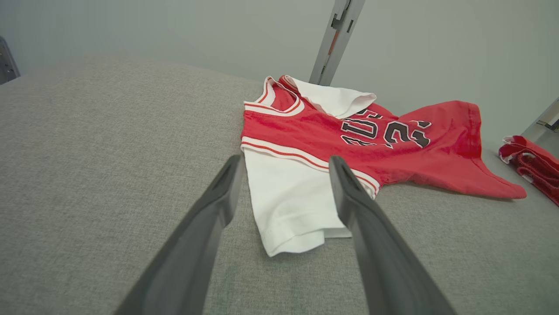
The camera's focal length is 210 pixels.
In camera coordinates, the spot at pixel (236,169) has a depth of 0.09 m.
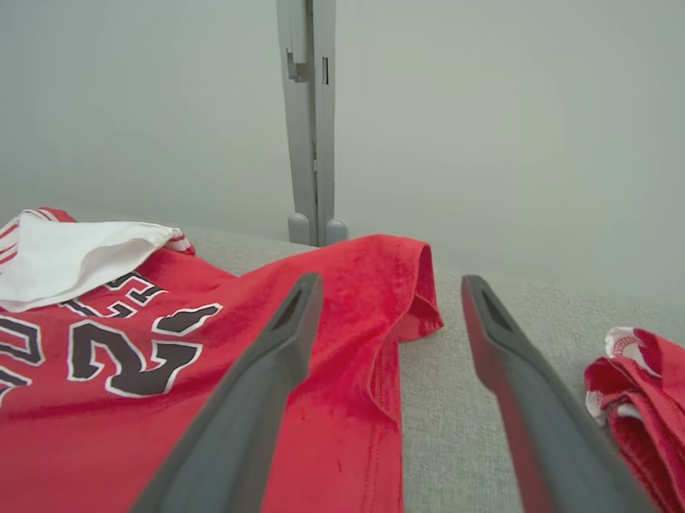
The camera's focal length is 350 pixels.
In camera coordinates, the spot at pixel (467,473) has a depth of 0.18 m.
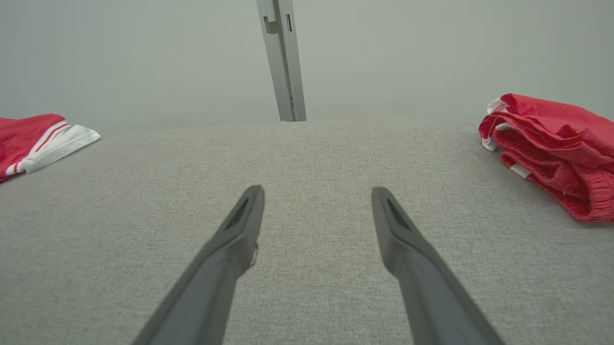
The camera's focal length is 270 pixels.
In camera coordinates, the spot at pixel (561,72) has a depth of 0.62 m.
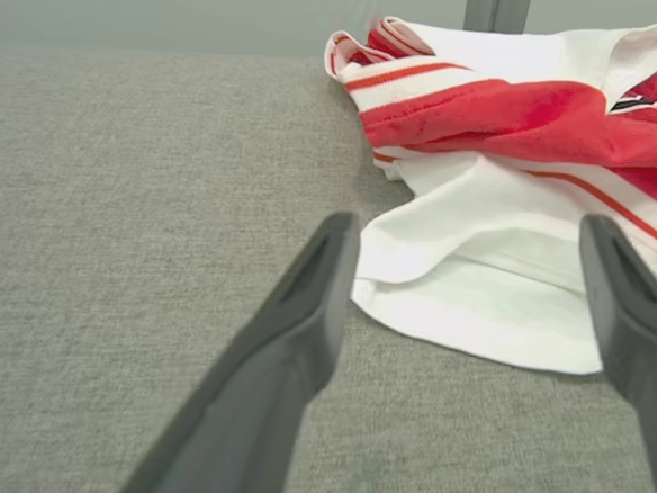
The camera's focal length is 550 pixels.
In camera coordinates, the spot at pixel (465,173) has a depth of 0.20 m.
